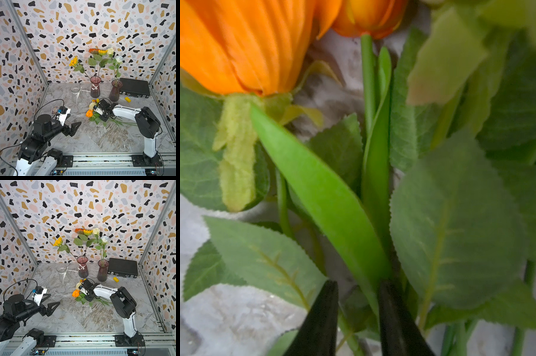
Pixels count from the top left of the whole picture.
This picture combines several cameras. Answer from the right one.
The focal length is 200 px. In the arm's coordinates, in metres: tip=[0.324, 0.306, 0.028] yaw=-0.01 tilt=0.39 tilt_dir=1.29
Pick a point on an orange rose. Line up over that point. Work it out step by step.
Orange rose: at (227, 40)
Spot straight below the gripper: (358, 276)
Offset right in the image ≈ -0.043 m
Offset up in the image ≈ 0.090 m
Image right, in the arm's axes = (cos(yaw), sin(yaw)) = (cos(-0.01), sin(-0.01)) = (1.000, -0.010)
Image up, in the arm's axes = (-sin(yaw), cos(yaw)) = (0.010, 1.000)
Move = offset right * image right + offset up * image up = -0.043 * (1.000, -0.010) + 0.090 * (0.010, 1.000) = (-0.042, 0.090) m
Goal = tip + move = (0.324, 0.306) + (-0.042, 0.090) = (0.282, 0.396) m
Distance to move = sqrt((-0.042)^2 + 0.090^2) = 0.099 m
Already lined up (within 0.02 m)? 0.099 >= 0.02, so no
